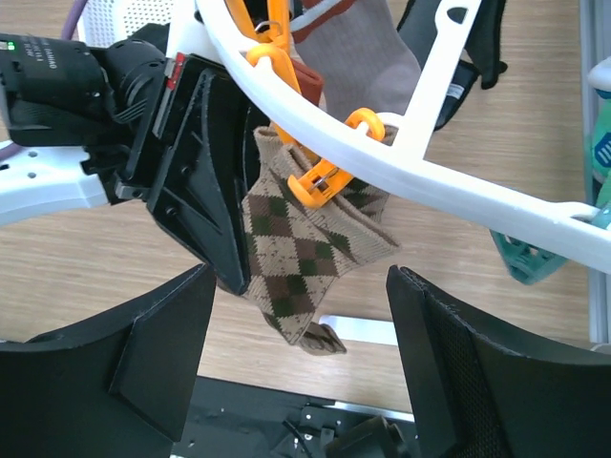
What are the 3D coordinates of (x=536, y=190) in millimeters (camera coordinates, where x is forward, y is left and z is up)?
(522, -323, 54)

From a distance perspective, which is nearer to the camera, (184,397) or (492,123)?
(184,397)

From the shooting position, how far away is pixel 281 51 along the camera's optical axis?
13.4cm

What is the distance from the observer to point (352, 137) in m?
0.109

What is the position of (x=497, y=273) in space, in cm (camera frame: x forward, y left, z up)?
(50.4, -25.9, -6.1)

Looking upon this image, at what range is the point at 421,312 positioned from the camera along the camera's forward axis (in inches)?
4.34

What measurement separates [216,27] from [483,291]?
18.95 inches

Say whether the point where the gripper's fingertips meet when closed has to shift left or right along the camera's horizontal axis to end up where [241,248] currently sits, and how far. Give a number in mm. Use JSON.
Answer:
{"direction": "left", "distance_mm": 35}

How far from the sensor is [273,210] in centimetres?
21.2

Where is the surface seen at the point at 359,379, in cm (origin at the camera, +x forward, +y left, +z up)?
(49.8, -7.0, -20.2)

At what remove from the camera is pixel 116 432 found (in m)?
0.076

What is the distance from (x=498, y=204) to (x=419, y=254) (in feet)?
1.431

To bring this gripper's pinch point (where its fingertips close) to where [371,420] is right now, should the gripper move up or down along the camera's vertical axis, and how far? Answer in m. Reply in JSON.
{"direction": "down", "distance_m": 0.175}

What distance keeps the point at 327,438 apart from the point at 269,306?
0.347 metres

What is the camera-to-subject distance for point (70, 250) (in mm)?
609

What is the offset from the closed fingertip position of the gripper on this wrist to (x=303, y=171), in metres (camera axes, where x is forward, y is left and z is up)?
(0.024, -0.001, 0.045)

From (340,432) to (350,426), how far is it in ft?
0.052

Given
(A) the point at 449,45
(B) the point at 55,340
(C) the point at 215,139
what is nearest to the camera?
(B) the point at 55,340

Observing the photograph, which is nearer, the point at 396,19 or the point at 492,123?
the point at 492,123

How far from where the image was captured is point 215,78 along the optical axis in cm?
19.5

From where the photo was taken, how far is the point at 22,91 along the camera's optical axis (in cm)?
22.2

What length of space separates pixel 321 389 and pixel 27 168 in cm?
41.5

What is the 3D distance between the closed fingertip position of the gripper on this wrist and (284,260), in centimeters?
6.6

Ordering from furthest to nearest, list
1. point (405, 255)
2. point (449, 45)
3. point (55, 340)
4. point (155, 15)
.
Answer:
point (155, 15) > point (405, 255) > point (449, 45) > point (55, 340)

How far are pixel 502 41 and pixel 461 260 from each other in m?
0.359

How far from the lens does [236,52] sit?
13.0cm

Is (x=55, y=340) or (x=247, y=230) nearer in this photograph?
(x=55, y=340)
